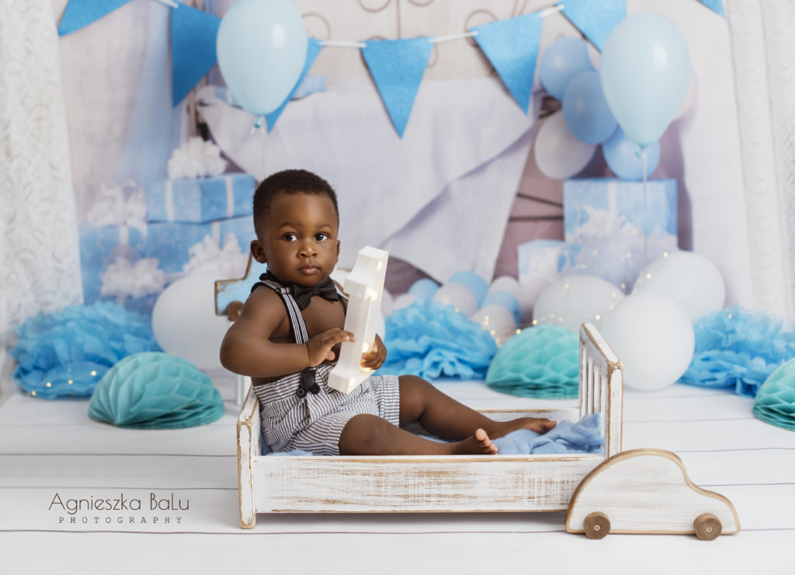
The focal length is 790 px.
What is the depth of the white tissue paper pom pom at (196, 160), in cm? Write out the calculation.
Opposite edges: (168, 162), (226, 162)
Actual size ≈ 20.6 cm
Size in pixels = 226 - 168 = 58 px
Depth = focal length * actual size / size in pixels = 790 * 20.6 / 58 = 280.6 cm
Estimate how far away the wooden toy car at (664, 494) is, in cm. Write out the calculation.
Opposite edges: (565, 519), (739, 521)
Actual size ≈ 28.7 cm
Size in pixels = sqrt((739 - 565)^2 + (521 - 519)^2) = 174 px
Depth = focal length * actual size / size in pixels = 790 * 28.7 / 174 = 130.3 cm
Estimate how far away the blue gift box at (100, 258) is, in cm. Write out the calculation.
Opposite edges: (88, 224), (88, 302)
Actual size ≈ 27.8 cm
Size in pixels = 302 - 224 = 78 px
Depth = focal length * actual size / size in pixels = 790 * 27.8 / 78 = 281.6 cm
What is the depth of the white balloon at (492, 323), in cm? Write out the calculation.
Opposite edges: (482, 307), (512, 336)
Actual size ≈ 14.8 cm
Size in pixels = sqrt((512 - 482)^2 + (336 - 307)^2) = 42 px
Depth = focal length * actual size / size in pixels = 790 * 14.8 / 42 = 278.4 cm
